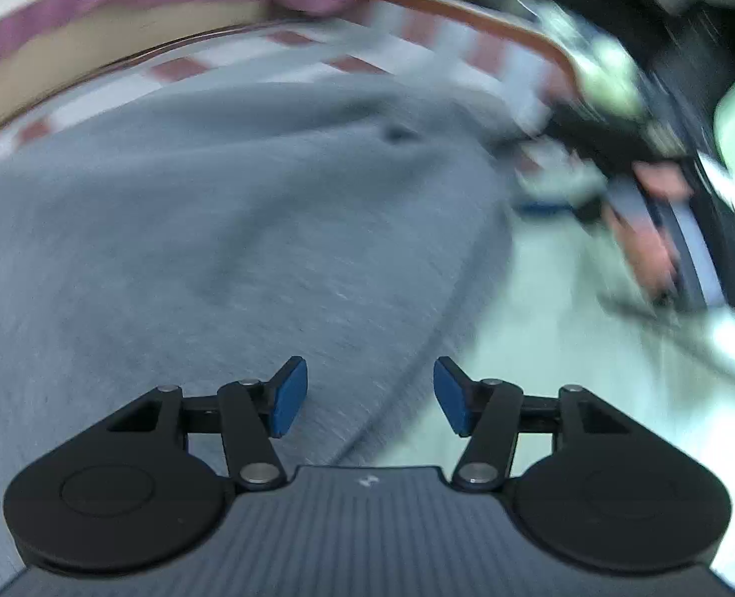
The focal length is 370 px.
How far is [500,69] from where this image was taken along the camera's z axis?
1.558 feet

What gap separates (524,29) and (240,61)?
0.412m

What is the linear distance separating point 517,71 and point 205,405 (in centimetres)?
59.5

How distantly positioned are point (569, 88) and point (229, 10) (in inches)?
21.01

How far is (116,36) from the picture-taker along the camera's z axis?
0.985ft

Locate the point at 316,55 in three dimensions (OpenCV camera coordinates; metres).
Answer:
(-0.072, -0.338, 0.440)

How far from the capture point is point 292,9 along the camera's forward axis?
19.08 inches

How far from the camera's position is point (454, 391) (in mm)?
112

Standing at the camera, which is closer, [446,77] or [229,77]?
[229,77]

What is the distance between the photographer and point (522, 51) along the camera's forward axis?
440 mm

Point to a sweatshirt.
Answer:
(222, 230)

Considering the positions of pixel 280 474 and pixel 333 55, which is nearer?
pixel 280 474

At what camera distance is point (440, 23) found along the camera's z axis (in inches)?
18.84

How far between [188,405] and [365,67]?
0.504 m

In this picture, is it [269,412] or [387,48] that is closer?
[269,412]

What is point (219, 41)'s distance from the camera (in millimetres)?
416

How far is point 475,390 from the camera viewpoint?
0.105 meters

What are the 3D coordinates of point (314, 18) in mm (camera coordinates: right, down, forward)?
(-97, -502, 531)
